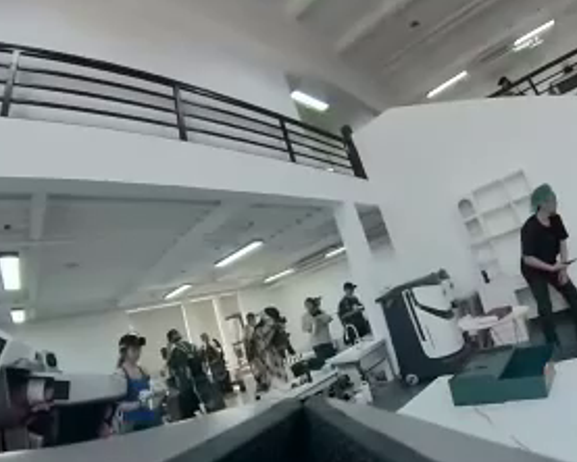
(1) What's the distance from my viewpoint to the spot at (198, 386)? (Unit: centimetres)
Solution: ~383.0 centimetres
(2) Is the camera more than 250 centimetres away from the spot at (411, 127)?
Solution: Yes
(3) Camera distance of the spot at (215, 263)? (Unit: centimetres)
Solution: ~527.5 centimetres
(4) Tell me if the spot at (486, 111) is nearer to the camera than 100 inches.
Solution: No
